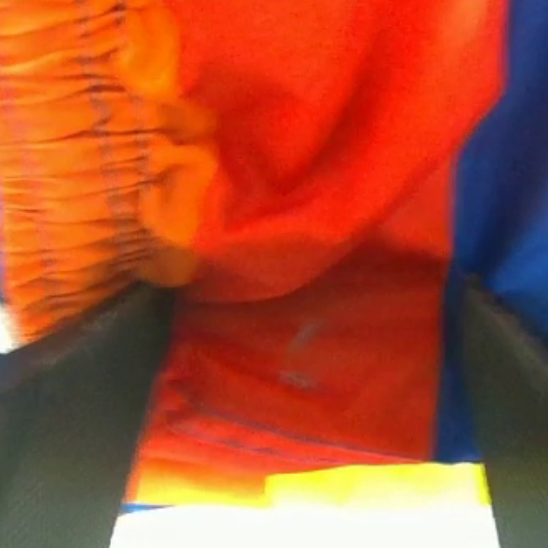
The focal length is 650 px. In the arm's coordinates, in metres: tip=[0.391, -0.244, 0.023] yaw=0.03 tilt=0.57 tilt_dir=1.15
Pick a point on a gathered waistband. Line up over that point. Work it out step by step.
Gathered waistband: at (55, 61)
Spot straight below the gripper: (307, 287)
Gap right in the picture ≈ -0.045 m
Gap up in the picture ≈ 0.054 m
Picture right, in the arm's axes = (cos(yaw), sin(yaw)) = (cos(0.03), sin(0.03)) = (1.000, 0.030)
Picture up, in the arm's axes = (-sin(yaw), cos(yaw)) = (-0.030, 1.000)
Move = gap right × picture right + gap up × picture up = -0.045 × (1.000, 0.030) + 0.054 × (-0.030, 1.000) = (-0.047, 0.053) m
New position = tip + move = (0.391, -0.244) + (-0.047, 0.053) = (0.344, -0.191) m
Length of the move = √((-0.047)² + 0.053²) = 0.071 m
Lined up already (within 0.02 m)? 0.071 ≥ 0.02, so no
